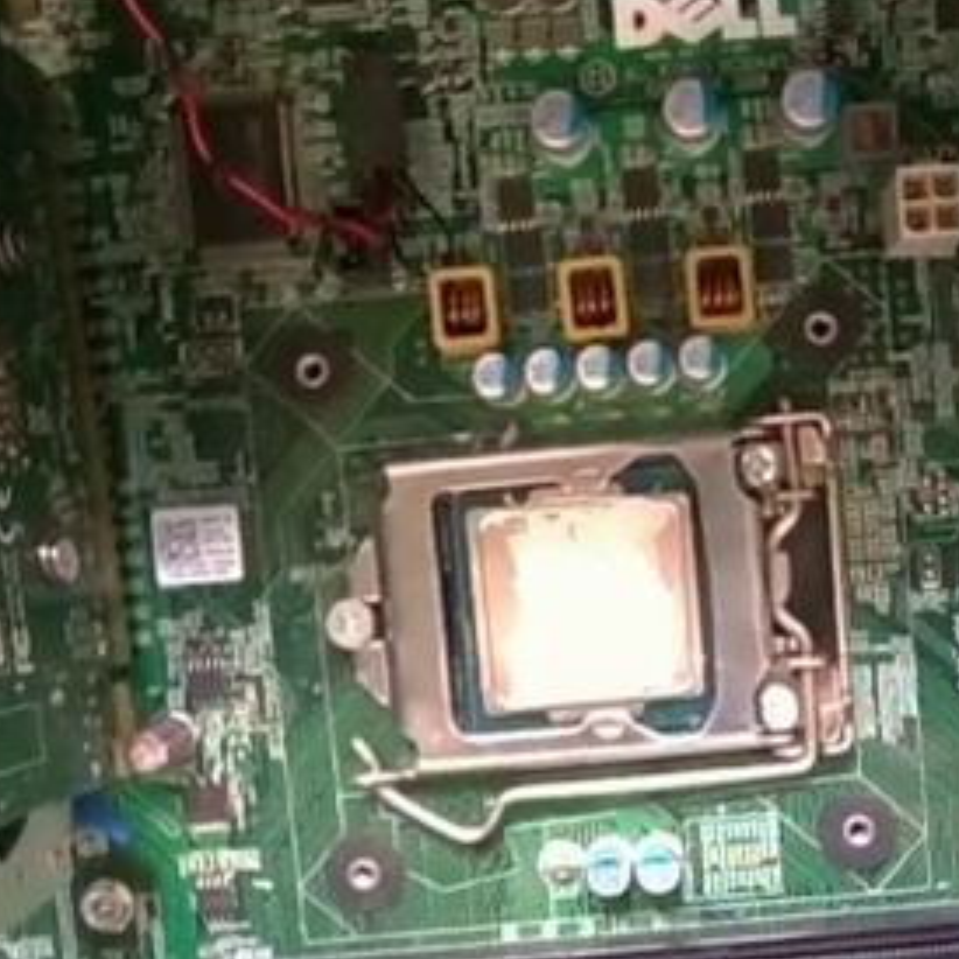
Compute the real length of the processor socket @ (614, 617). roughly 73 mm
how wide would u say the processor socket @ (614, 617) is roughly 52 mm
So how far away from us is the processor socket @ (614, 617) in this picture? roughly 201 mm
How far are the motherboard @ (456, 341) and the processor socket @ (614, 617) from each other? roughly 45 mm
